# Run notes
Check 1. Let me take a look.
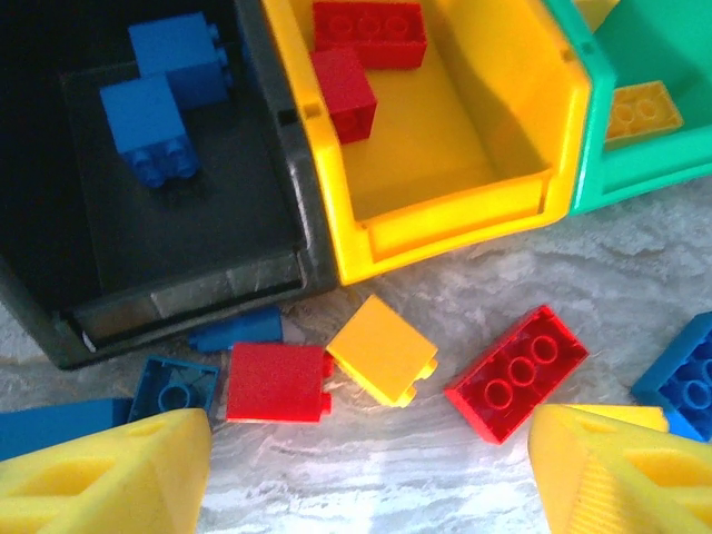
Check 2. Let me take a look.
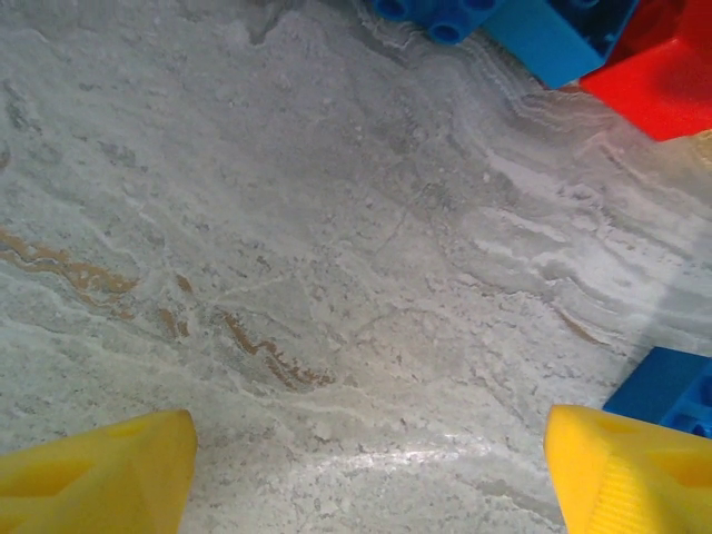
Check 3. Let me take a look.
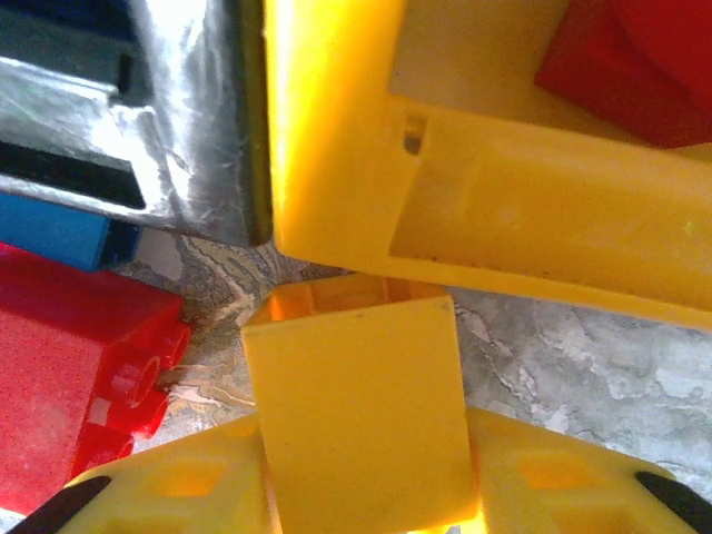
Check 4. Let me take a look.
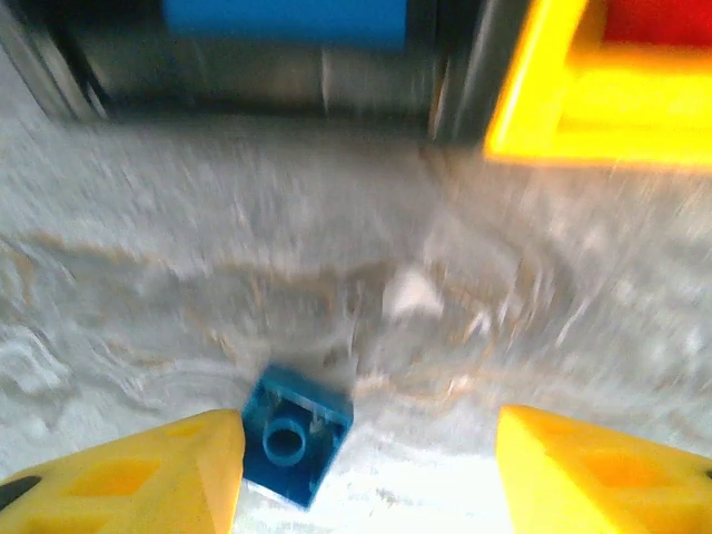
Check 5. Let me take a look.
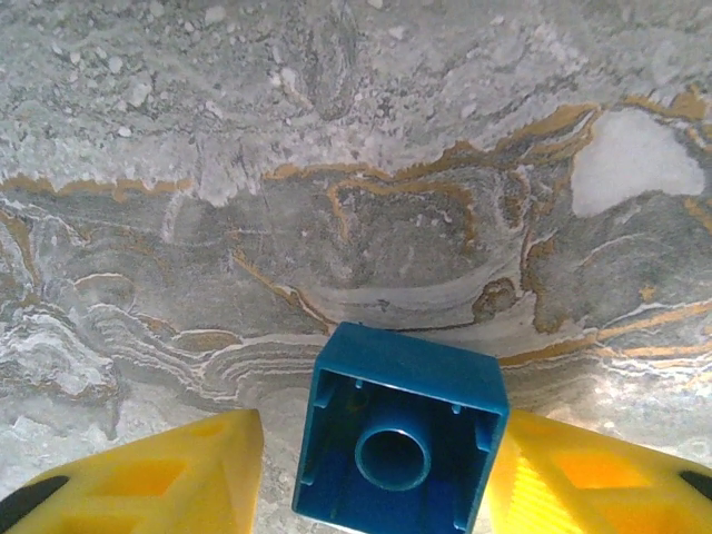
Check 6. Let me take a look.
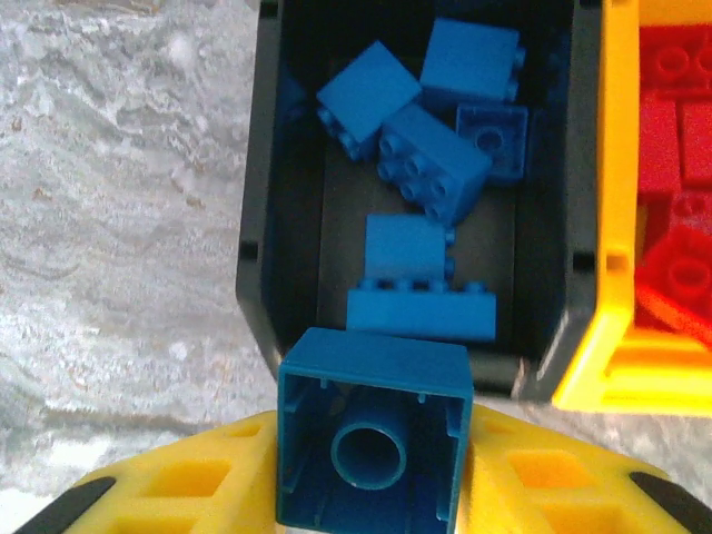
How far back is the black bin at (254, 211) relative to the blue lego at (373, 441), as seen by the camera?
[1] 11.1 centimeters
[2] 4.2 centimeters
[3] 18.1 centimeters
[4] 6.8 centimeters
[4]
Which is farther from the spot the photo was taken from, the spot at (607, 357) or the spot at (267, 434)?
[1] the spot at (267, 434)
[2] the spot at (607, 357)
[2]
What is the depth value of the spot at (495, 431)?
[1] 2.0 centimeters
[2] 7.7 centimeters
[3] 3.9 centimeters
[2]
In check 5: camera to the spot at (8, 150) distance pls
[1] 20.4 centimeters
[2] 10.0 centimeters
[2]
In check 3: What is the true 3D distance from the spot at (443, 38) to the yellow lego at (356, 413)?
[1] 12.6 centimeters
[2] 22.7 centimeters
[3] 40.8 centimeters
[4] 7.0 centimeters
[4]
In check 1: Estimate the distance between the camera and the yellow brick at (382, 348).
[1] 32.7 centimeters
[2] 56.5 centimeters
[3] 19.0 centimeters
[3]
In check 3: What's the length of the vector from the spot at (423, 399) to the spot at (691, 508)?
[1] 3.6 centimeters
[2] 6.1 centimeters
[1]
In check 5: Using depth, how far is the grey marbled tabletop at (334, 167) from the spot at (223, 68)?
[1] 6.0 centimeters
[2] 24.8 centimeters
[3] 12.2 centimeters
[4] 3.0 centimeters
[4]
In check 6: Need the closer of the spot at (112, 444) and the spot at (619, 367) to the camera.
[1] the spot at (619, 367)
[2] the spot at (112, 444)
[1]
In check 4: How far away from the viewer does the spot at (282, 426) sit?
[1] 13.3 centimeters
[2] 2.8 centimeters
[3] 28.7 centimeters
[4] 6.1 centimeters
[1]
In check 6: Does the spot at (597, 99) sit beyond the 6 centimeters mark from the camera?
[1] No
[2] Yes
[2]
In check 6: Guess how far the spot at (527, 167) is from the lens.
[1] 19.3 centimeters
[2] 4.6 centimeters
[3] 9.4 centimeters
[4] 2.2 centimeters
[1]
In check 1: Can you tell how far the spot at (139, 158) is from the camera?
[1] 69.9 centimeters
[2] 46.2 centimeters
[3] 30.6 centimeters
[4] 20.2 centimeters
[4]
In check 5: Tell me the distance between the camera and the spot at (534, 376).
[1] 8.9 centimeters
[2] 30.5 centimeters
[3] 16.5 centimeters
[1]
